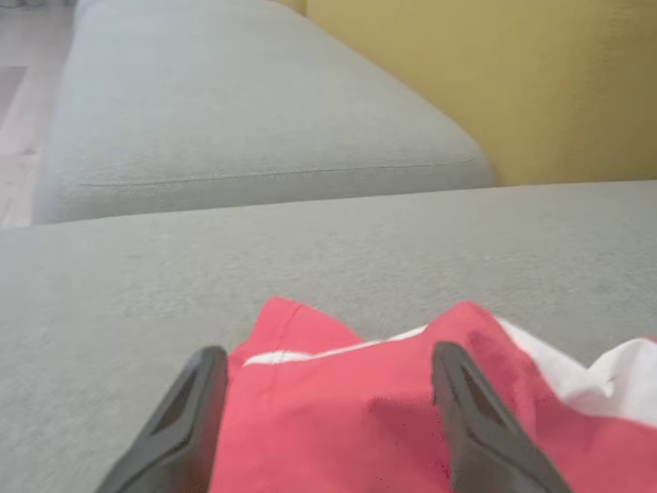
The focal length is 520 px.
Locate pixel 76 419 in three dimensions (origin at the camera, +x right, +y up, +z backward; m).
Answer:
(-0.115, -0.079, -0.227)

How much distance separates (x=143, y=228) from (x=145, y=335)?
5.41 inches

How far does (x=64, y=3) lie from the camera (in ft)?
10.679

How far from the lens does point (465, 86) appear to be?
32.30 inches

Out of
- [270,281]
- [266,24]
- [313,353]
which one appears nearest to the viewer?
[313,353]

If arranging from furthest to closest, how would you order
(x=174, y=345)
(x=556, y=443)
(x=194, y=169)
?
(x=194, y=169) > (x=174, y=345) > (x=556, y=443)

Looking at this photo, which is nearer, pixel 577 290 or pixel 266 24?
pixel 577 290

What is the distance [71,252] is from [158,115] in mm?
331

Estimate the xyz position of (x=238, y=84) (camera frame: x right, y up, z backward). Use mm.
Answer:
(-123, 218, -737)

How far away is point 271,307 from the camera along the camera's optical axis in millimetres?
272

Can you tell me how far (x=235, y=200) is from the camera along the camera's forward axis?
1.903 ft

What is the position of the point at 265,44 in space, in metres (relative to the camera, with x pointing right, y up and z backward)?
(-0.110, 0.351, -0.956)

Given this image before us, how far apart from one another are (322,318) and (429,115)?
1.862ft

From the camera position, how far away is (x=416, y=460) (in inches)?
5.91

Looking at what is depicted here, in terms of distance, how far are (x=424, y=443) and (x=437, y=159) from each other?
549 millimetres

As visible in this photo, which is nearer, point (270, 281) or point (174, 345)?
point (174, 345)

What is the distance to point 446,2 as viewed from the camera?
2.827 feet

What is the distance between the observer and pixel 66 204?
54.7 centimetres

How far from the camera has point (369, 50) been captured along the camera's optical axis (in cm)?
113.6

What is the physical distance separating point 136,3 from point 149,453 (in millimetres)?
1384

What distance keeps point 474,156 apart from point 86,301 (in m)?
0.543

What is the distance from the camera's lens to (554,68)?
653mm

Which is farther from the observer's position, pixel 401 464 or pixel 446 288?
pixel 446 288
